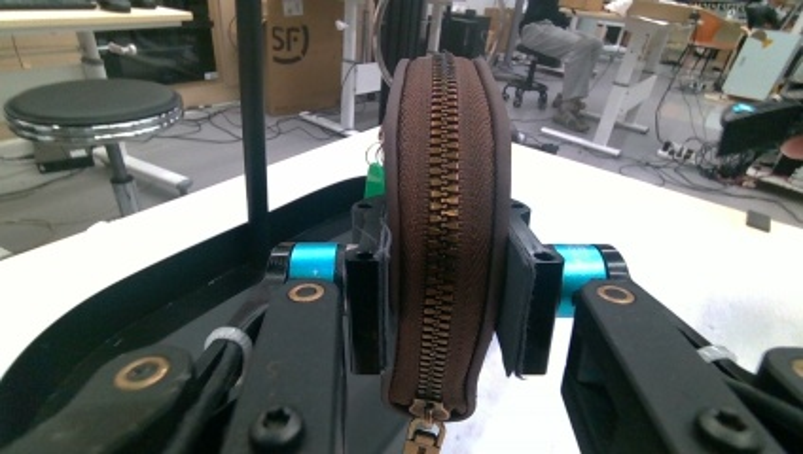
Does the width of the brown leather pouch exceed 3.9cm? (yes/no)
no
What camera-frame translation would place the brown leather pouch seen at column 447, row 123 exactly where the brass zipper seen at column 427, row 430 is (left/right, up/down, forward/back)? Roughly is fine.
0cm to the left, then 7cm down, then 1cm forward
